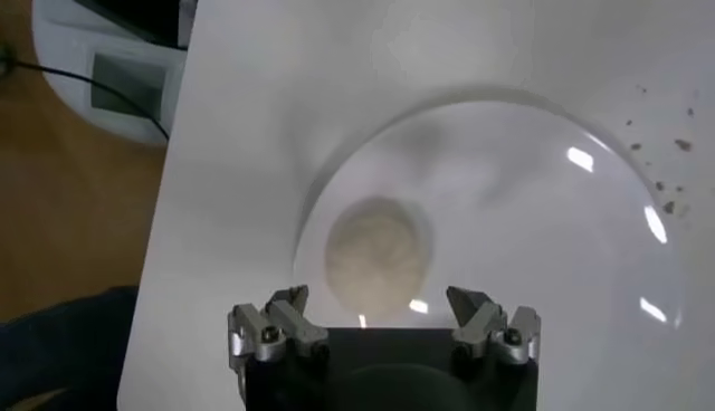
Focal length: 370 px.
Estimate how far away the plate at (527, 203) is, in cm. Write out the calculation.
Real size ~ 31.2 cm
Opposite edges: (331, 179), (682, 313)
Apparent size = sqrt((682 - 331)**2 + (313 - 179)**2) = 376 px
Distance = focal length * real size / apparent size = 370 * 31.2 / 376 = 30.7 cm
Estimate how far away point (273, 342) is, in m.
0.143
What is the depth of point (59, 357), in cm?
66.9
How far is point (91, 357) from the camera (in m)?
0.691
